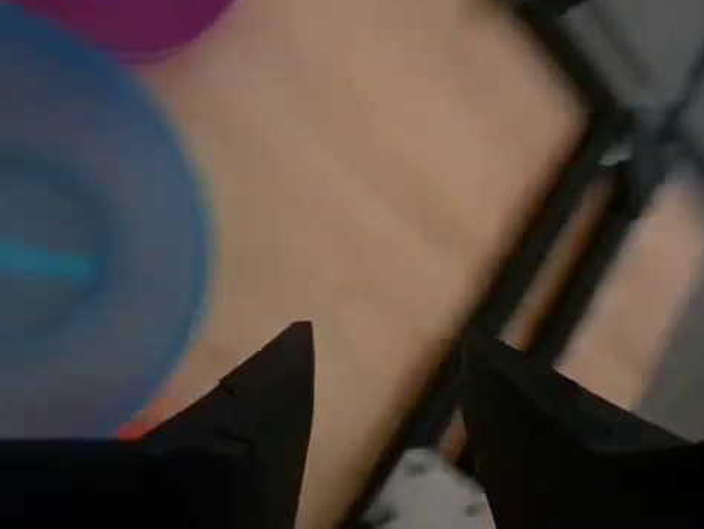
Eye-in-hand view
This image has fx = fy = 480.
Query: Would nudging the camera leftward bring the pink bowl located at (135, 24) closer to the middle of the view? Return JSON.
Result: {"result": "yes"}
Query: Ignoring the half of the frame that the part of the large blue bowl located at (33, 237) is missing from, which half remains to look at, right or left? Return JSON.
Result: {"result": "left"}
